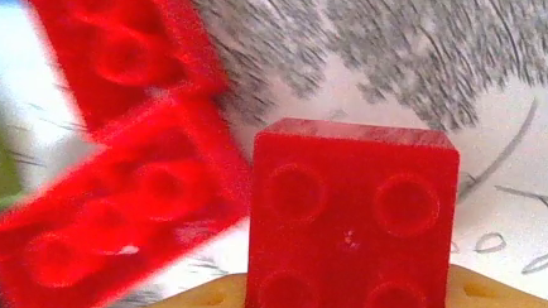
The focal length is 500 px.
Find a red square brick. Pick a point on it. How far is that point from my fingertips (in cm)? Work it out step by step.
Where the fingertips would meet: at (339, 297), depth ≈ 9.3 cm
Red square brick: at (350, 242), depth ≈ 7.5 cm
Ahead = object depth - fingertip depth = 7.5 - 9.3 = -1.8 cm
Right of the fingertips ≈ 0.1 cm
Down from the fingertips ≈ -1.5 cm
Total distance = √(ahead² + right² + down²) = √((-1.8)² + 0.1² + (-1.5)²) = 2.3 cm
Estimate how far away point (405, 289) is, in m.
0.07
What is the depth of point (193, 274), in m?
0.13
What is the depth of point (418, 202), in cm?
7.4
